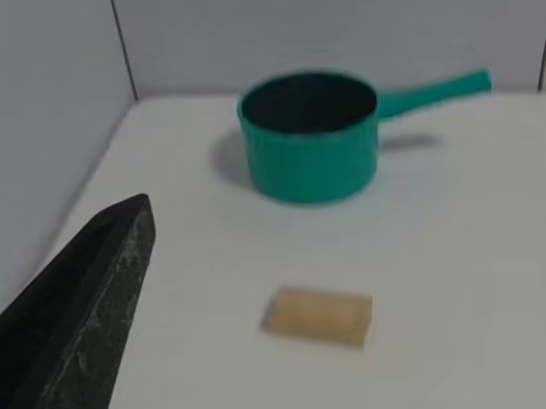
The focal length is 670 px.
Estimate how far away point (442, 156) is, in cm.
56.9
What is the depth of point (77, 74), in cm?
54.8
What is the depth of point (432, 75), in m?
0.649
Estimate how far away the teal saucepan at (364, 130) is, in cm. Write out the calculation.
Real span ≈ 8.8 cm
Opposite edges: (364, 82), (365, 186)
Span in pixels = √((365 - 364)² + (186 - 82)²) = 104 px
Distance from the camera = focal length · real span / span in pixels = 670 · 8.8 / 104 = 56.7 cm
